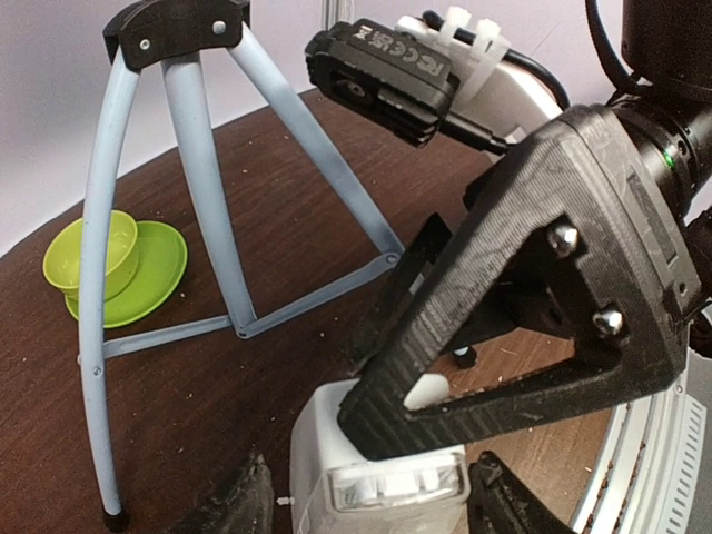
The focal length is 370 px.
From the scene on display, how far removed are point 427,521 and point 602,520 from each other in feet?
0.89

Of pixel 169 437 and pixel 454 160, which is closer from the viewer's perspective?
pixel 169 437

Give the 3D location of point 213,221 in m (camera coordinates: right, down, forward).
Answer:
(-0.088, -0.033, 0.204)

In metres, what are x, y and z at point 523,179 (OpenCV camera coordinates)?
(0.031, -0.019, 0.067)

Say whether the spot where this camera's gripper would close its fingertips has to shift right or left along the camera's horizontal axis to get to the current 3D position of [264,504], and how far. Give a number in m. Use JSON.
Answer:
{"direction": "left", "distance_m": 0.027}

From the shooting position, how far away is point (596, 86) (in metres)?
0.46

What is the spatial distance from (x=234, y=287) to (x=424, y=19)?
8.10 inches

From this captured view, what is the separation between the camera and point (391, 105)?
0.366ft

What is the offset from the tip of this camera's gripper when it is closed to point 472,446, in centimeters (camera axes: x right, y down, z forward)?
(8.5, 8.3, 18.3)

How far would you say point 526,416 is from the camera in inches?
2.96

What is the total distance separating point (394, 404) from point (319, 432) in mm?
23

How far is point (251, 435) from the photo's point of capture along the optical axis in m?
0.27

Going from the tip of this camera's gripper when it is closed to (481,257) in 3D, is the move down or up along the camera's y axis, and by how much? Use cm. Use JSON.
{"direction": "up", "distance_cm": 5.7}

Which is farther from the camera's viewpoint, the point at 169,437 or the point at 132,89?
the point at 169,437

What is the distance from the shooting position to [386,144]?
22.69 inches

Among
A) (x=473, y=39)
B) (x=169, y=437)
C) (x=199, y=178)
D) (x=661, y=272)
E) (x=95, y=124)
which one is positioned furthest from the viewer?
(x=95, y=124)

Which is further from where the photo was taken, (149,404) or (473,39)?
(149,404)

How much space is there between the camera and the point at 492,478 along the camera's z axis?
7.6 cm

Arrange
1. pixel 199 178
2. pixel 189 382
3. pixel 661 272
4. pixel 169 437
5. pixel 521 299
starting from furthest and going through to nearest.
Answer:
pixel 189 382, pixel 169 437, pixel 199 178, pixel 521 299, pixel 661 272

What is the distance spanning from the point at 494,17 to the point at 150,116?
1.921 feet

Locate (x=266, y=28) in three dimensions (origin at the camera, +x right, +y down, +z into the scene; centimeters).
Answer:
(-18.5, -46.6, 57.7)

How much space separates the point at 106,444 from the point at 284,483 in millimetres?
132

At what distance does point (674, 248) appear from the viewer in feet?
0.25

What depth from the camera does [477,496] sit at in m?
0.08

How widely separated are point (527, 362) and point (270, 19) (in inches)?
27.52

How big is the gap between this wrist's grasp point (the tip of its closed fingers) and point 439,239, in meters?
0.11

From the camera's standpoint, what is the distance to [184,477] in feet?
0.78
